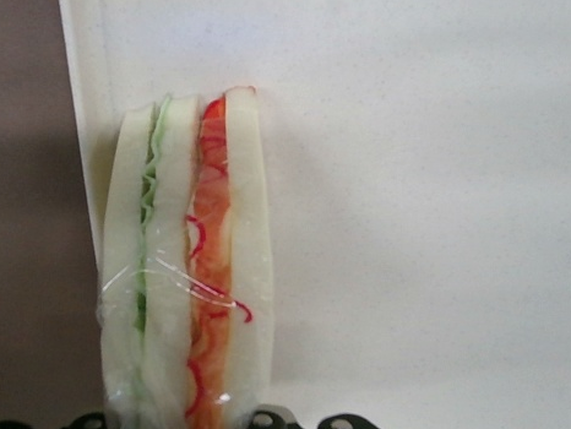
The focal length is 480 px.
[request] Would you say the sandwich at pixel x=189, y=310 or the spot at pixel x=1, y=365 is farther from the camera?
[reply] Looks like the spot at pixel x=1, y=365.
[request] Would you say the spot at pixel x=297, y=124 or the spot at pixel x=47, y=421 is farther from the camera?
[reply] Looks like the spot at pixel x=47, y=421.
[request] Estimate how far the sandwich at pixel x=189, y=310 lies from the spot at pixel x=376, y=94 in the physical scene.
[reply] Somewhere around 10.9 centimeters.
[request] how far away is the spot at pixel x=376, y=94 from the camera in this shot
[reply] 18.3 centimeters or so.
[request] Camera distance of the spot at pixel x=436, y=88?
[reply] I'd say 18.3 centimeters.
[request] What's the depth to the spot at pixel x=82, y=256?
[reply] Maybe 19.6 centimeters.
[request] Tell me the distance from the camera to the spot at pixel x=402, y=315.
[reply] I'd say 21.0 centimeters.
